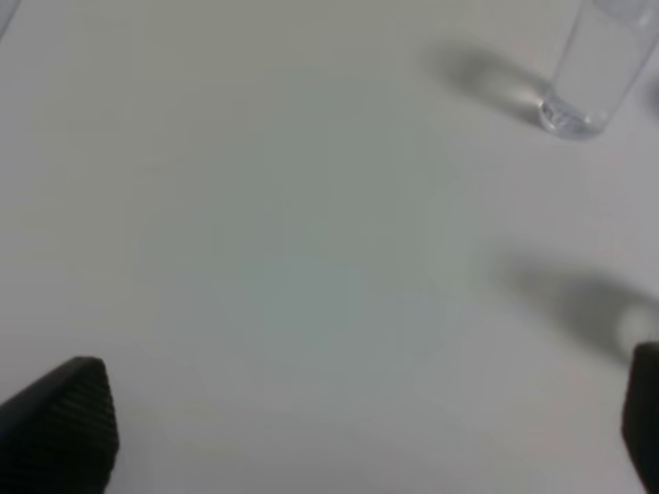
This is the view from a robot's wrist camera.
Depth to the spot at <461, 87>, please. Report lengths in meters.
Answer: 0.525 meters
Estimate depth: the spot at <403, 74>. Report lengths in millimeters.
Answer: 532 millimeters
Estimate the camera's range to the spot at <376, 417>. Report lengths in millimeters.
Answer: 344 millimeters
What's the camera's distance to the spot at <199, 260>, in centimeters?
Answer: 40.4 centimeters
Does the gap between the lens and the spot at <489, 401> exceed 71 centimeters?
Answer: no
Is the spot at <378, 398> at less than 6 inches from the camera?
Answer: no
